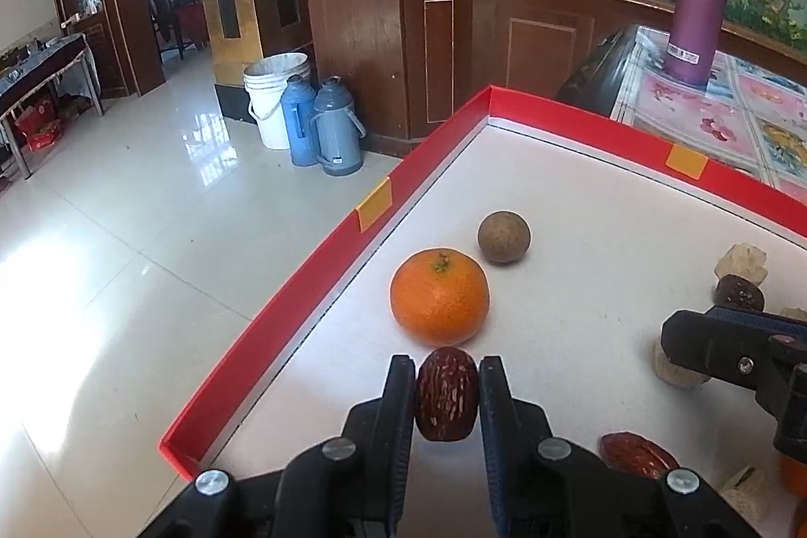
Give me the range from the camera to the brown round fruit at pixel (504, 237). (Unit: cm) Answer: 17.0 centimeters.
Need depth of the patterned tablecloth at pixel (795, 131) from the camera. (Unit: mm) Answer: Approximately 359 millimeters.
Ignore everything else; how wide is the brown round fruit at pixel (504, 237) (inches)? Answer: It measures about 0.9 inches.
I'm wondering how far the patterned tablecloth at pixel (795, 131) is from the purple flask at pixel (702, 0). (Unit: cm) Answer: It's about 18.8 centimeters.
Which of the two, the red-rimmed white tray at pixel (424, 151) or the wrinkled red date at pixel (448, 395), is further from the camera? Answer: The red-rimmed white tray is farther.
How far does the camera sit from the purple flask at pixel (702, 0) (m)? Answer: About 0.350 meters.
